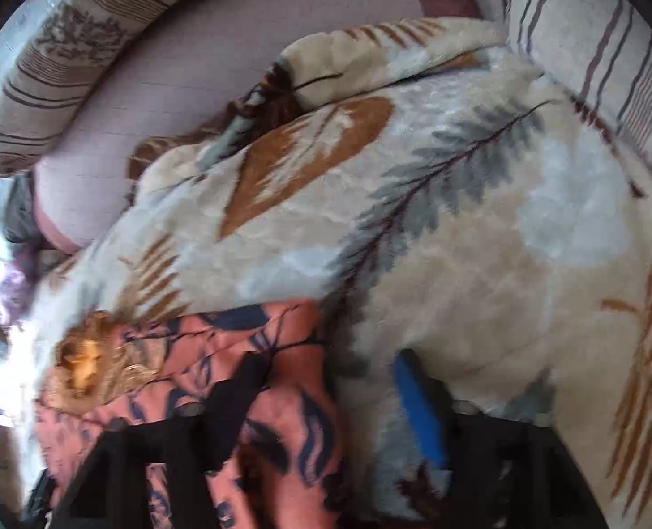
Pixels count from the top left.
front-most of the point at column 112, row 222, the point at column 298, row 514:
the point at column 298, row 514
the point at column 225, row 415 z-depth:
2.9 inches
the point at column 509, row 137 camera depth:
5.6 inches
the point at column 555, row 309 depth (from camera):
3.5 inches
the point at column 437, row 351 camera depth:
4.2 inches
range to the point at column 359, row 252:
5.7 inches
